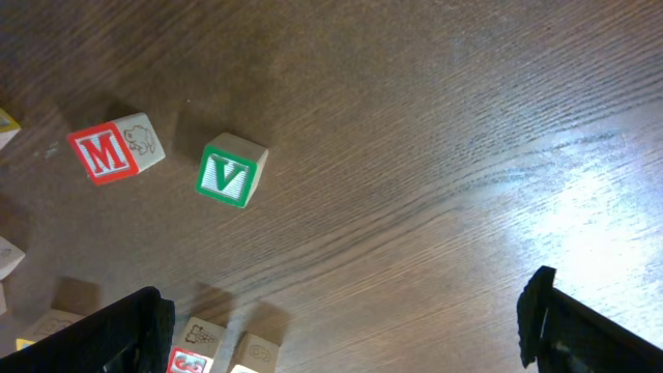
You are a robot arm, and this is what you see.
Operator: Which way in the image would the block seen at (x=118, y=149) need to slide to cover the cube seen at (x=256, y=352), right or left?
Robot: Right
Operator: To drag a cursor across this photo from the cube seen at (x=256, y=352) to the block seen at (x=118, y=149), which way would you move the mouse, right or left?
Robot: Left
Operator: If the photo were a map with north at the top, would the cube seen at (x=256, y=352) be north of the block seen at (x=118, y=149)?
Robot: No
